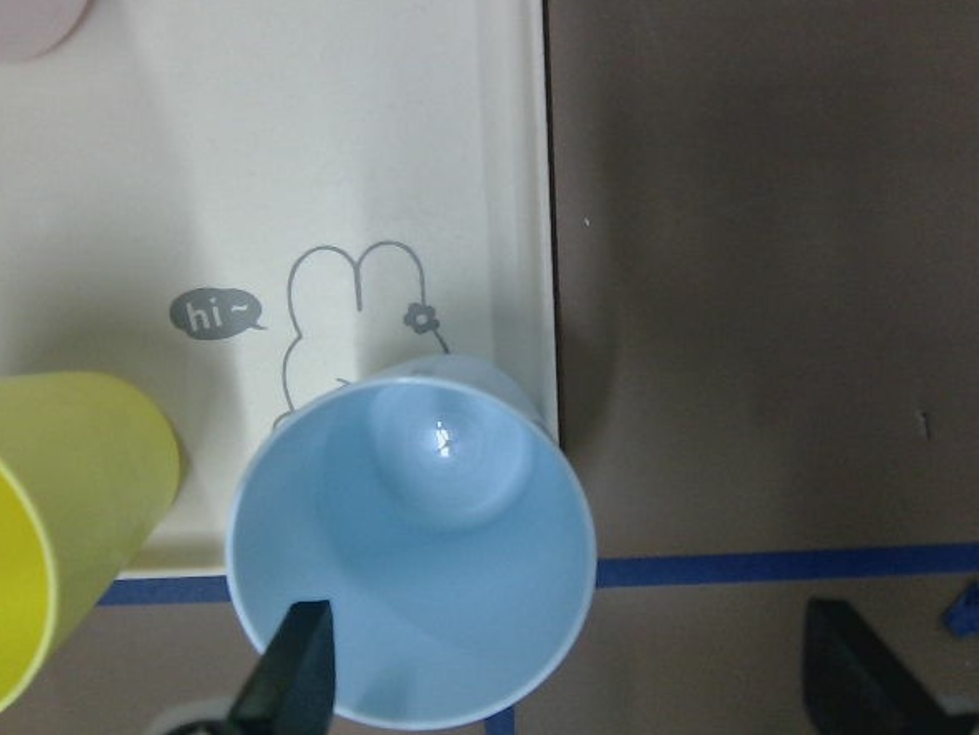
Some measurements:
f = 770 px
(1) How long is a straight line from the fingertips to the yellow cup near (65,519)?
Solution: 0.113 m
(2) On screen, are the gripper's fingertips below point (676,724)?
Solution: no
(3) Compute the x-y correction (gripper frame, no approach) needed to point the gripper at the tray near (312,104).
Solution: 0.073 m left, then 0.118 m up
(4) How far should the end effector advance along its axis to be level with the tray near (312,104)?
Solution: 0.080 m
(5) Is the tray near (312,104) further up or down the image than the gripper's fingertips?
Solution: up
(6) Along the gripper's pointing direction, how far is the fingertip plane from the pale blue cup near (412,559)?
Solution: 0.058 m
